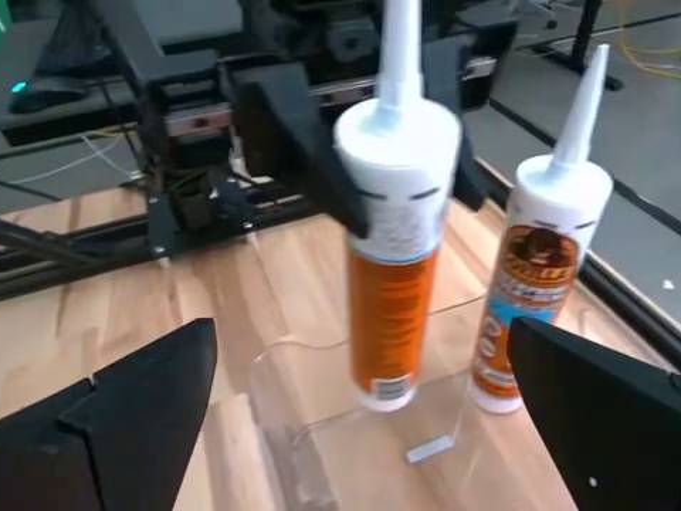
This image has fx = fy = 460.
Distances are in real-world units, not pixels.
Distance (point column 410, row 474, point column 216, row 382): 190 mm.
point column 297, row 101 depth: 187 mm.
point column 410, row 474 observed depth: 351 mm.
